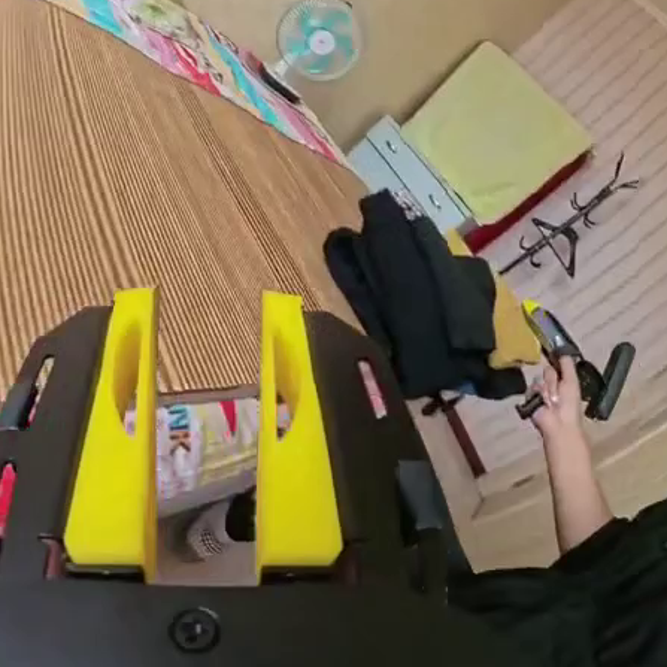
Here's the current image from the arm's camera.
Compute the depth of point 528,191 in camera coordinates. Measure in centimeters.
Around 250.2 centimeters.
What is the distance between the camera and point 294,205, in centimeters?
Roughly 99.8 centimeters from the viewpoint.
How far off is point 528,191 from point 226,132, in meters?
I'd say 2.208 meters.
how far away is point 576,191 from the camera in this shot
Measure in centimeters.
Roughly 257.6 centimeters.
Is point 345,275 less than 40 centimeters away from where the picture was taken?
No.
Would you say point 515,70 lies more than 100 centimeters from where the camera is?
Yes.
